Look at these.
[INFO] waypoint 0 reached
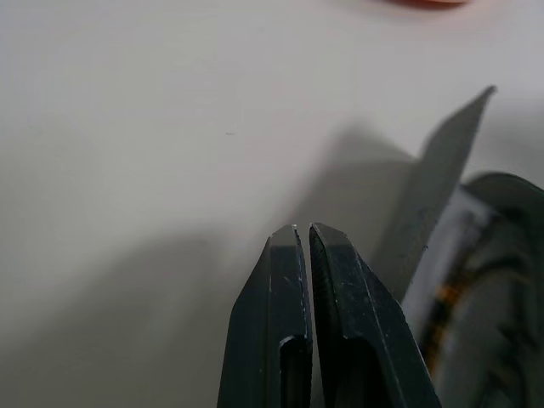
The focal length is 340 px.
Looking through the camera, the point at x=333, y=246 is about 8 centimeters away.
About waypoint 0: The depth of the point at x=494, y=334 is 15 centimeters.
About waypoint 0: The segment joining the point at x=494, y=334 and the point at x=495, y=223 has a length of 6 centimeters.
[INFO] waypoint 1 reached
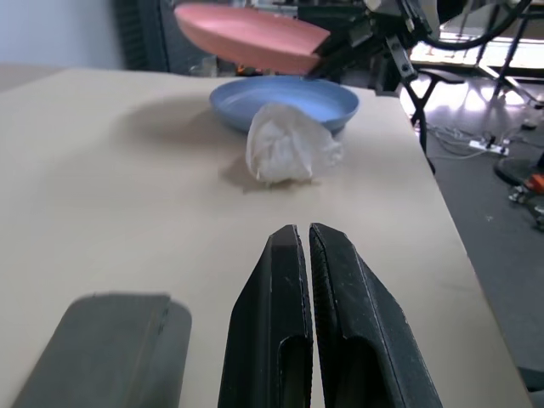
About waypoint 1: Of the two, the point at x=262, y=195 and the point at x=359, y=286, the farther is the point at x=262, y=195.
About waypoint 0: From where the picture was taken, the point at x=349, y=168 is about 17 centimeters away.
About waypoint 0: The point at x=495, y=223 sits 17 centimeters from the camera.
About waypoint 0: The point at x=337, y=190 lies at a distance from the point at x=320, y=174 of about 1 centimeter.
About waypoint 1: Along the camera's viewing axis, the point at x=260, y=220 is 26 centimeters out.
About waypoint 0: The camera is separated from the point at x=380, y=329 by 6 centimeters.
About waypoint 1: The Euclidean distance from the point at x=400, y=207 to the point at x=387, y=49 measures 15 centimeters.
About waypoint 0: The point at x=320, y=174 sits 16 centimeters from the camera.
